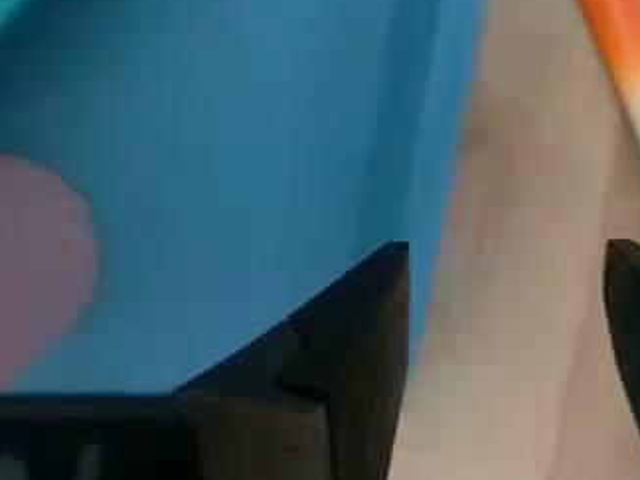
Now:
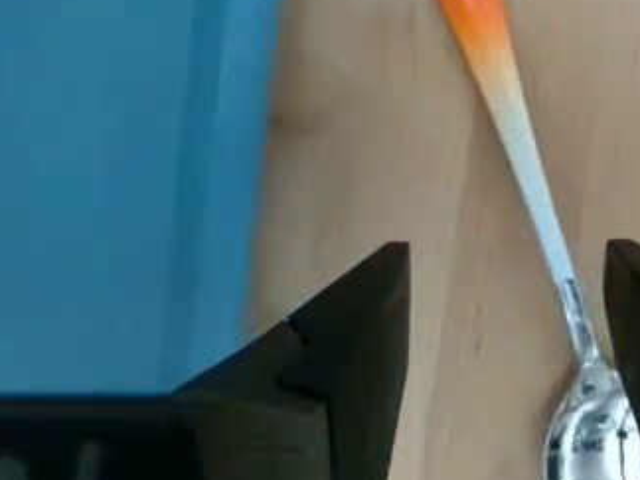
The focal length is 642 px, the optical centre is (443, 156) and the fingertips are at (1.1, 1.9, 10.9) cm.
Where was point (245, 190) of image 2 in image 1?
[436, 190]
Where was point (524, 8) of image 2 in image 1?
out of view
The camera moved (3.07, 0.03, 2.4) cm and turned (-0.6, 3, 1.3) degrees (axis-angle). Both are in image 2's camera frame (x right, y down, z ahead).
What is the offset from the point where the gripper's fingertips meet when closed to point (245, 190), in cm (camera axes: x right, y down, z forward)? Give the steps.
Same point in image 1: (436, 190)
Lens distortion: small
Without the rotation = (436, 190) rotated by (0.6, -3, -1.3) degrees = (403, 184)
Shift in x = 403 - 245 = 158 px
Pixels from centre = 403 - 443 = -40 px
Depth = (focal length * move right - pixels from centre * move ahead) / shift = (642 * 3.07 - (-40) * 2.4) / 158 = (1970.94 - (-96)) / 158 = 2066.94 / 158 = 13.1 cm
Right of the camera = (x - centre x) * depth / focal length = (245 - 443) * 13.1 / 642 = -4.0 cm
Down from the camera = (y - centre y) * depth / focal length = (190 - 156) * 13.1 / 642 = 0.7 cm
From the fingertips = (right, down, depth) - fingertips = (-4.0, 0.7, 13.1) - (1.1, 1.9, 10.9) = (-5.1, -1.2, 2.2) cm
Between the fingers? no
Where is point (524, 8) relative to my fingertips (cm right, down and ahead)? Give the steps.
Same point in image 1: out of view, so can't triangulate
Estimated depth ≈ 14.6 cm
Right of the camera = (x - centre x) * depth / focal length = (524 - 443) * 14.6 / 642 = 1.8 cm
Down from the camera = (y - centre y) * depth / focal length = (8 - 156) * 14.6 / 642 = -3.4 cm
From the fingertips = (right, down, depth) - fingertips = (1.8, -3.4, 14.6) - (1.1, 1.9, 10.9) = (0.7, -5.3, 3.7) cm
Between the fingers? no
